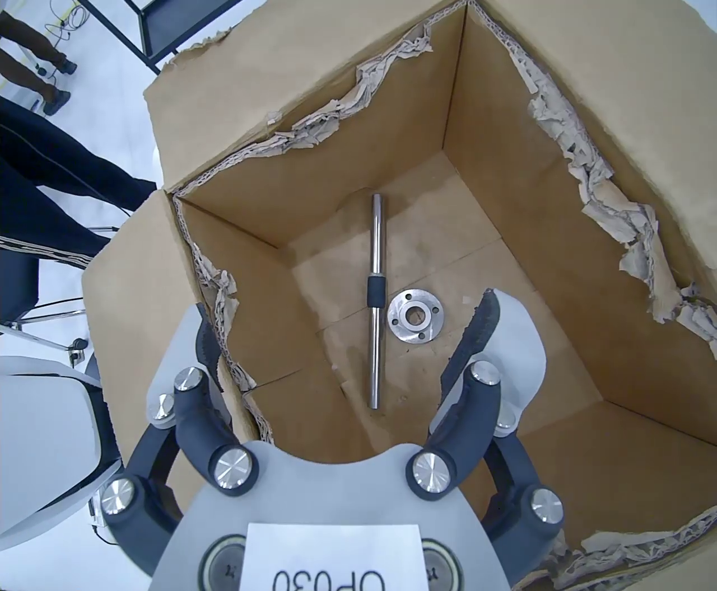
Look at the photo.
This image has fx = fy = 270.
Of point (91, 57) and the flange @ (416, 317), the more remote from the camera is point (91, 57).
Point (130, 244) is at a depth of 8.0 inches.
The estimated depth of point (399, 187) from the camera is 12.6 inches.
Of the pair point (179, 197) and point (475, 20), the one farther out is point (179, 197).
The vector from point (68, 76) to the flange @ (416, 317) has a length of 109.4 inches.
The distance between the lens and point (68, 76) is 64.9 inches.
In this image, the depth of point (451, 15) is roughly 6.0 inches.
